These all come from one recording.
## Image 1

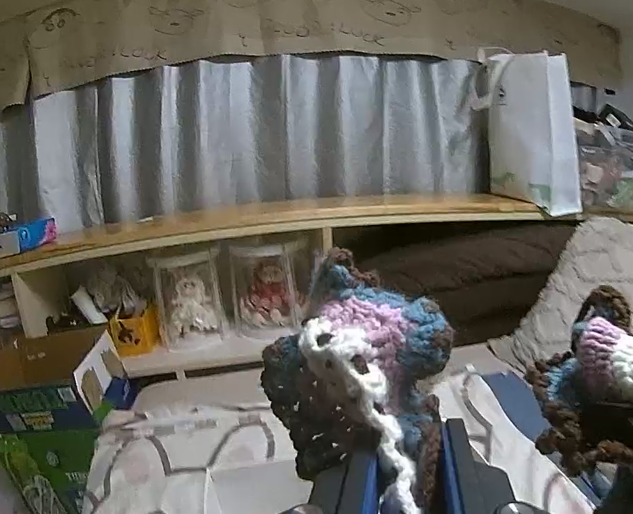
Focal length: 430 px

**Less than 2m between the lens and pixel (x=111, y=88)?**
yes

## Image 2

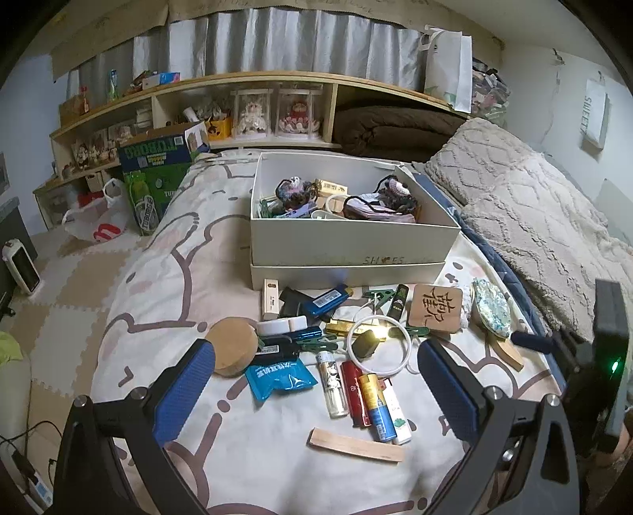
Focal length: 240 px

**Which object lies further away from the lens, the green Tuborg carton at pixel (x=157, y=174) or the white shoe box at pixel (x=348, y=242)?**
the green Tuborg carton

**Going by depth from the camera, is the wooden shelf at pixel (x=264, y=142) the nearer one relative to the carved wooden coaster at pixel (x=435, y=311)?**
no

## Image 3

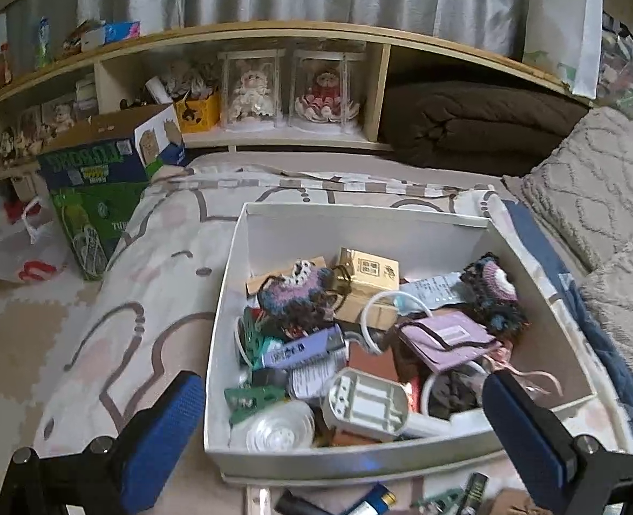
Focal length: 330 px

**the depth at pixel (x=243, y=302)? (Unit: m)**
0.359m

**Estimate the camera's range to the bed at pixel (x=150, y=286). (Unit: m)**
0.393m

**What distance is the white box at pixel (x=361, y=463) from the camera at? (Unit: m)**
0.183m

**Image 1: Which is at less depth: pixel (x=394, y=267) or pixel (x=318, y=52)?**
pixel (x=394, y=267)

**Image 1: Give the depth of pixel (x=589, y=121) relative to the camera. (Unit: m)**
0.852m

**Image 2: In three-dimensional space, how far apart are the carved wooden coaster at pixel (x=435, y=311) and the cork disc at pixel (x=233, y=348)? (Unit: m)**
0.260m

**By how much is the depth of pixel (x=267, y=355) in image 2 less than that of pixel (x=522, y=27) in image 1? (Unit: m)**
0.800m

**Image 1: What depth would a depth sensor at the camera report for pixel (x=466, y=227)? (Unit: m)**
0.922m

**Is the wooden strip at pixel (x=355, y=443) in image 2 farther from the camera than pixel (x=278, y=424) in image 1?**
no

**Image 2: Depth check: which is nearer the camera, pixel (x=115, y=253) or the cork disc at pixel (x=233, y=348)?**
the cork disc at pixel (x=233, y=348)

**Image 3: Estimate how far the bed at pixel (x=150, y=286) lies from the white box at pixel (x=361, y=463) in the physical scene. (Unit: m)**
0.335m

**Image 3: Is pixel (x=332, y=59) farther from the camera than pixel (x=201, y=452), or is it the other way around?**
pixel (x=332, y=59)

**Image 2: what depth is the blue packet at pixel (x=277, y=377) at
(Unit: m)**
0.229m

